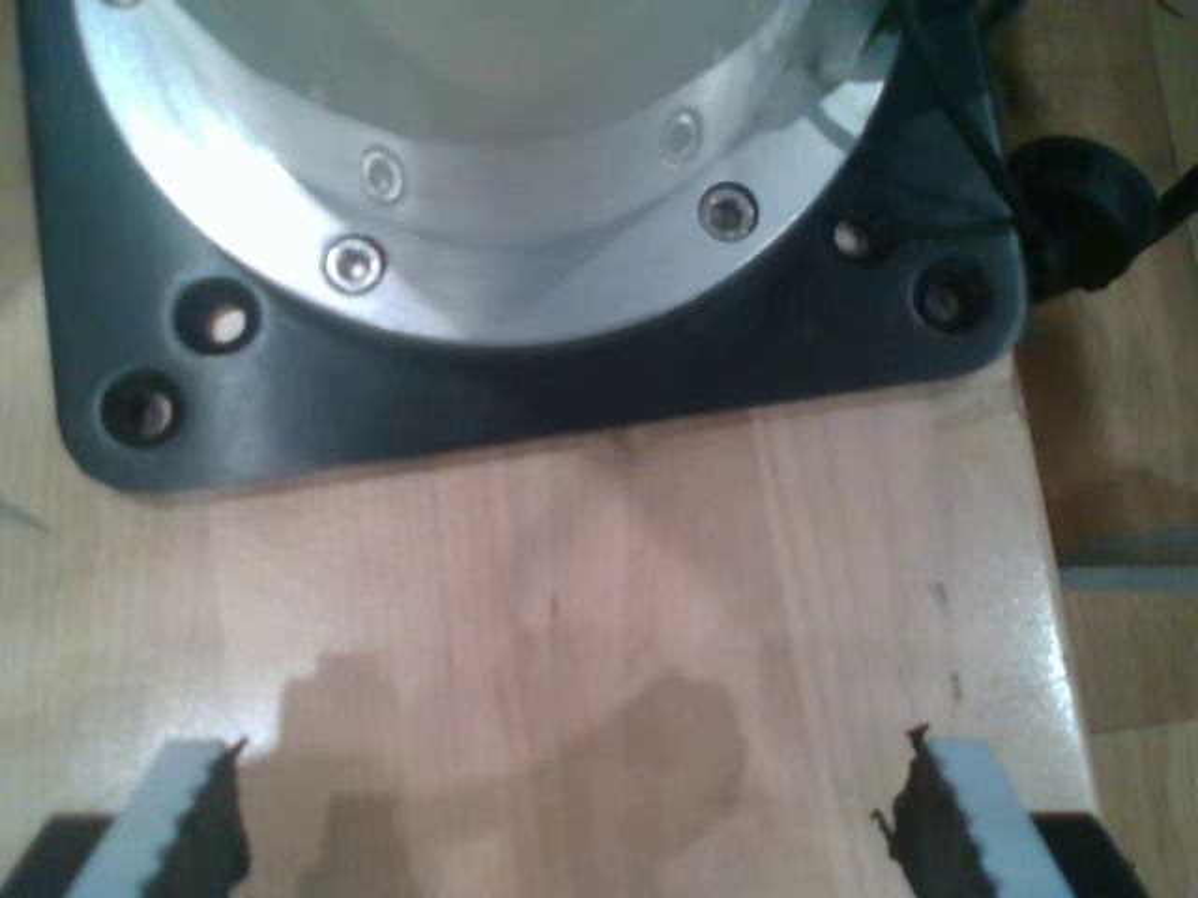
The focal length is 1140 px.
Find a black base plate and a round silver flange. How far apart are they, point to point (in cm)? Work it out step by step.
Black base plate: at (545, 384), depth ≈ 15.9 cm
Round silver flange: at (508, 169), depth ≈ 10.7 cm
Offset across the image ≈ 1.7 cm
Depth offset = 15.9 - 10.7 = 5.2 cm
Total distance = sqrt(offset across the image^2 + depth offset^2) = sqrt(1.7^2 + 5.2^2) = 5.5 cm
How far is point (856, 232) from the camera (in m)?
0.16
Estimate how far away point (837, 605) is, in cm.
17.7
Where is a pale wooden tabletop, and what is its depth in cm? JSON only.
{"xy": [618, 599], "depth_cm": 17.6}
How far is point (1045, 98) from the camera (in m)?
0.97
